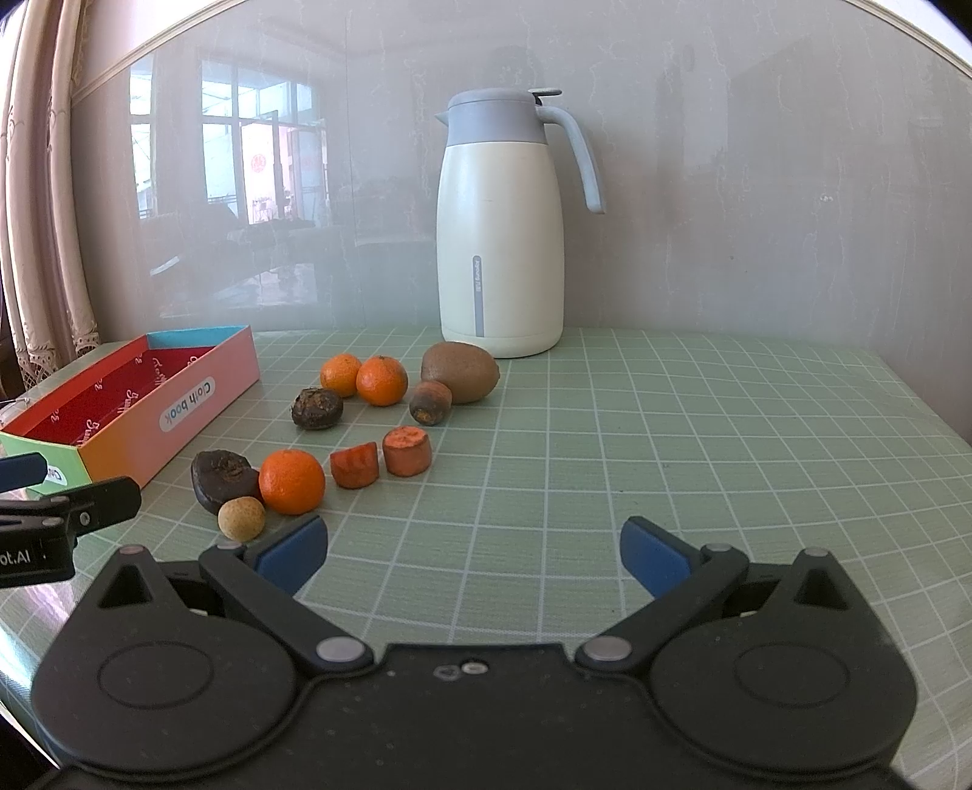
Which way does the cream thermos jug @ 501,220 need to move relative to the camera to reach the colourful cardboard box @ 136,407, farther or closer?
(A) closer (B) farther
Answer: (A) closer
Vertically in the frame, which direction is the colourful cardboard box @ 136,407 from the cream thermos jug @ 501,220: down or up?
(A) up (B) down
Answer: (B) down
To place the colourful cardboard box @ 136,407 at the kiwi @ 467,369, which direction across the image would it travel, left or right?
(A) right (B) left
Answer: (A) right
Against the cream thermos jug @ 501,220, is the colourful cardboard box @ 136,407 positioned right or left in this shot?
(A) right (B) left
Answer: (B) left
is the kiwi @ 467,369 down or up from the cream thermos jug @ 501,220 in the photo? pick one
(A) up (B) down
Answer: (B) down
